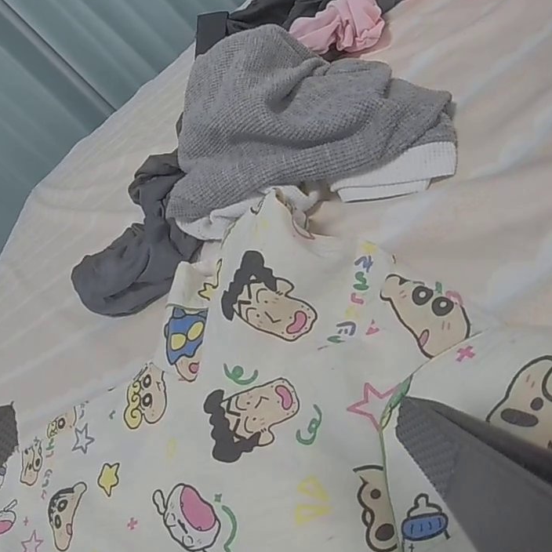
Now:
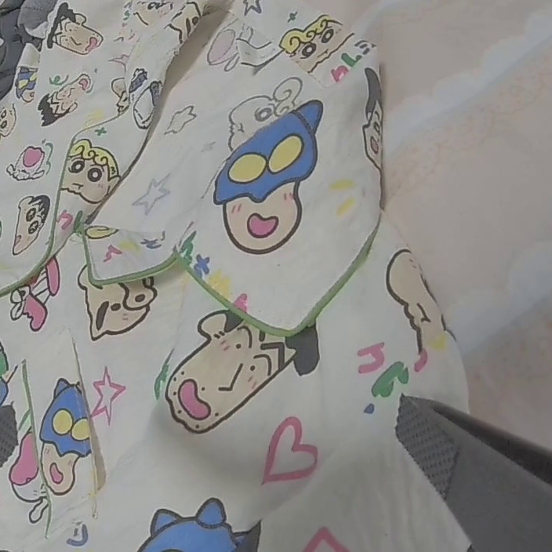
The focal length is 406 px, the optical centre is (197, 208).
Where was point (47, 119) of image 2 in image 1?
[221, 444]
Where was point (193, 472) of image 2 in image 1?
out of view
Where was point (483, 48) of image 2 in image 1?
out of view
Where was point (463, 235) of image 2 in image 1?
out of view
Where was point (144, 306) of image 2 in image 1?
out of view
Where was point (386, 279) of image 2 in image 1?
out of view
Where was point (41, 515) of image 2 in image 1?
out of view
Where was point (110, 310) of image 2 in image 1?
out of view
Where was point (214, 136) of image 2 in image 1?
out of view
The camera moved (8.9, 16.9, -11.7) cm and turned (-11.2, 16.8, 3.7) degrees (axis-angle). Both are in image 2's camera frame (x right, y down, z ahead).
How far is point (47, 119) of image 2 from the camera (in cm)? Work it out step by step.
Match in image 1: (221, 444)
Lens distortion: too large to triangulate
Estimated depth ≈ 34.7 cm
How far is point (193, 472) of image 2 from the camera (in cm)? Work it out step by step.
Match in image 1: out of view, so can't triangulate
Estimated depth ≈ 12.3 cm
